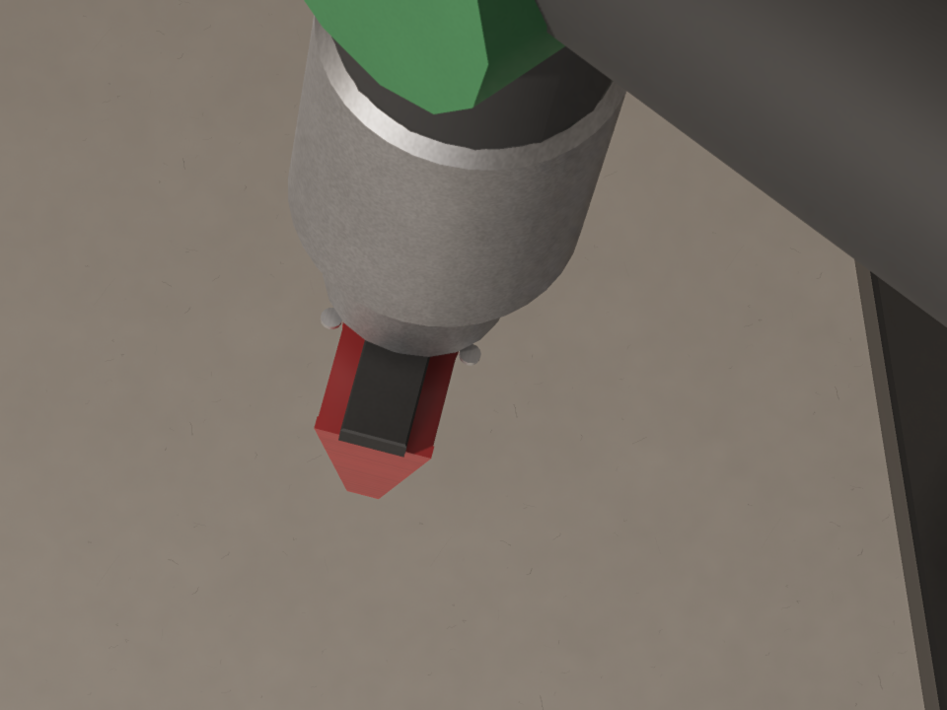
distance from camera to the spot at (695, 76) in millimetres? About 537 mm from the camera.
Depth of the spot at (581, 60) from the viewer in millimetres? 631 mm or so.
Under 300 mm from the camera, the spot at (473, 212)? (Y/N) N
